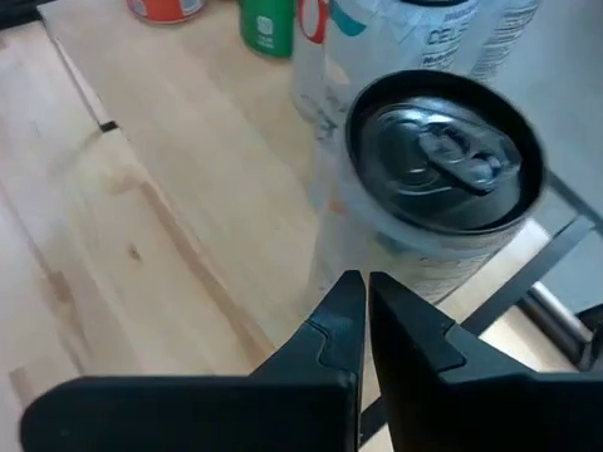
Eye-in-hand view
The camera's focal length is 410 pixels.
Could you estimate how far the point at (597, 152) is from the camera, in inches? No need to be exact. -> 62 inches
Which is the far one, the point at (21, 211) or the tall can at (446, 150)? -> the point at (21, 211)
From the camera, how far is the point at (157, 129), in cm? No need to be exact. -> 29 centimeters
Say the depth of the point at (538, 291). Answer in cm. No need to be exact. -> 39 centimeters
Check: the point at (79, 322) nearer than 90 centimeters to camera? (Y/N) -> Y
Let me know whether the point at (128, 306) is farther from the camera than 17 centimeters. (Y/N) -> Y
